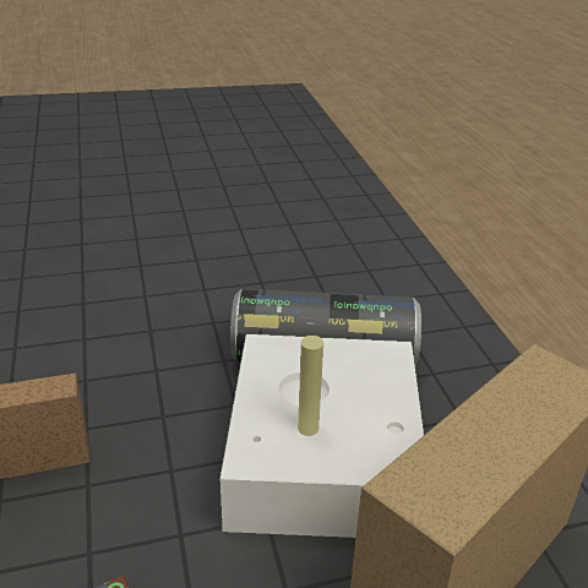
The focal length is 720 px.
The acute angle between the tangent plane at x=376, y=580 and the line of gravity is 0°.
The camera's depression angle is 34°.
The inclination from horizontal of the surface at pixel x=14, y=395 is 0°.
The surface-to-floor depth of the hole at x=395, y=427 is 0.4 cm.
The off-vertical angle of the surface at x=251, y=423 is 90°.
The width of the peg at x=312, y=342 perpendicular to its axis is 1.2 cm.
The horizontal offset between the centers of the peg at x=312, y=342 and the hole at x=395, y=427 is 5.1 cm.
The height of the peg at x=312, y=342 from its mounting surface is 6.3 cm.
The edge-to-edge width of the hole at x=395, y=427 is 1.0 cm.
